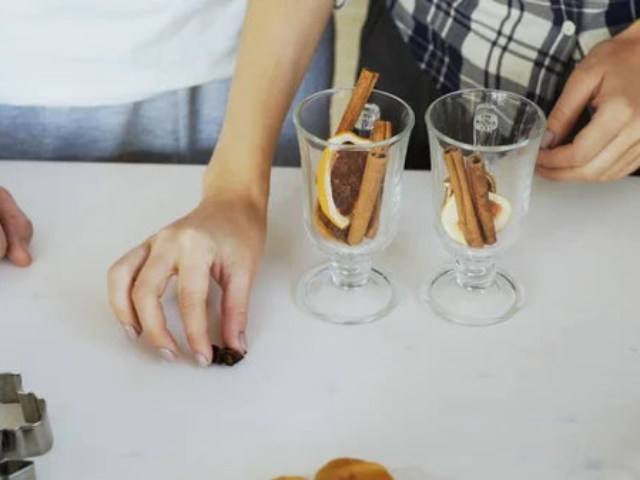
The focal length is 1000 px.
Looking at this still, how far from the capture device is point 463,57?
115cm

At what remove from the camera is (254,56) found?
100cm

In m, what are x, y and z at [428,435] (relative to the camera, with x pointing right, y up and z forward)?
(0.08, -0.14, 0.73)

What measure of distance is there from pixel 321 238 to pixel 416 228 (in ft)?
0.50

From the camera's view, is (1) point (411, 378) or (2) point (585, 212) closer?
(1) point (411, 378)

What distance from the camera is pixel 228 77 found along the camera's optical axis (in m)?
1.24

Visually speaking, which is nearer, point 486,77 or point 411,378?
point 411,378

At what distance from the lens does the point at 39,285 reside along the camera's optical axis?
34.7 inches

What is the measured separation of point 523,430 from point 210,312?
0.29 metres

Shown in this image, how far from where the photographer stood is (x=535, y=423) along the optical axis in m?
0.74

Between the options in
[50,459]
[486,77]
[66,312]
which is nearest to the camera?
[50,459]

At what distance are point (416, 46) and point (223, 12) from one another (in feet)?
0.78

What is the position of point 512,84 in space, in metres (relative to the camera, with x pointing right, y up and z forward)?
(0.22, 0.18, 1.13)

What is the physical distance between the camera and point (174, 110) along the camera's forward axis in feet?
4.11

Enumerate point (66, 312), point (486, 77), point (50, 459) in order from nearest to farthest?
point (50, 459)
point (66, 312)
point (486, 77)

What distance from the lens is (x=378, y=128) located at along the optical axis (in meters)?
0.81

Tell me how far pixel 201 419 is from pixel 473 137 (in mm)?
327

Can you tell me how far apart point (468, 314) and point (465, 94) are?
186 mm

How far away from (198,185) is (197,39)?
0.81 feet

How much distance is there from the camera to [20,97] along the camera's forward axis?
117cm

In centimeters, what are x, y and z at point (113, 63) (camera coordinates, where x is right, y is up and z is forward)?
(-24, 20, 116)

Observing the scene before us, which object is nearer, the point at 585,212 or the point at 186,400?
the point at 186,400

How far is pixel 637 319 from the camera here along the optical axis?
0.83 meters
